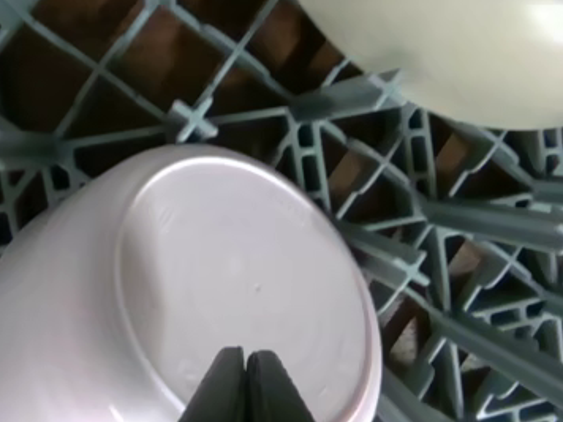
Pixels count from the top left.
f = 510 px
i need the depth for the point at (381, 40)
16.4 centimetres
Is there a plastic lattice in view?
Yes, a grey-green one.
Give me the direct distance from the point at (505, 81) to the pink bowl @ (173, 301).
12.0 centimetres
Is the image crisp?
No, it looks somewhat soft and lacks fine detail.
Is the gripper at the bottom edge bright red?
No, the gripper at the bottom edge is black.
